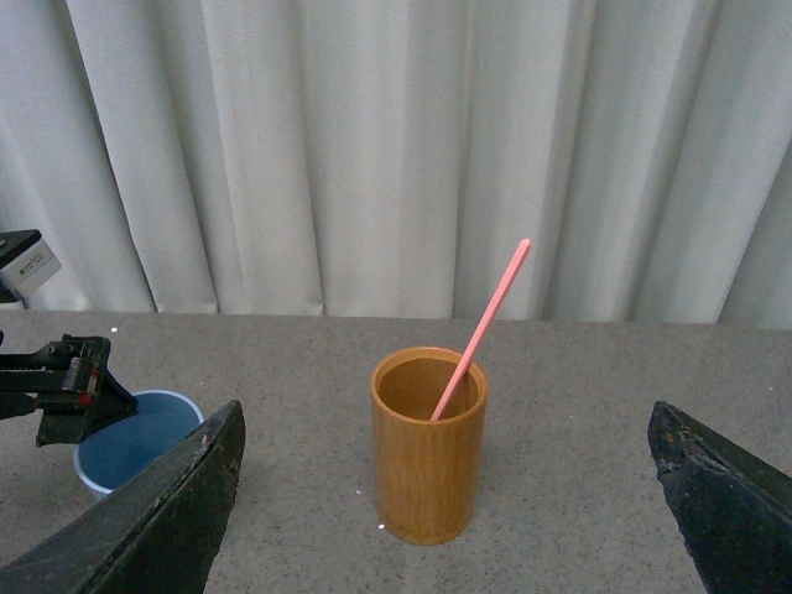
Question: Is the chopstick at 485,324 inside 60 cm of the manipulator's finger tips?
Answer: yes

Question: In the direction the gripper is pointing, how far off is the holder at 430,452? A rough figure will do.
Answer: 6 in

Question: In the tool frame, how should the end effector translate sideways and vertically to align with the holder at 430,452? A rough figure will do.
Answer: 1 in right, 7 in down

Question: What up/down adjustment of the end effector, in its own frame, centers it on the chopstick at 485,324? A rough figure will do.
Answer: 5 in down

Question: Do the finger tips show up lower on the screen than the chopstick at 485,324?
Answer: yes

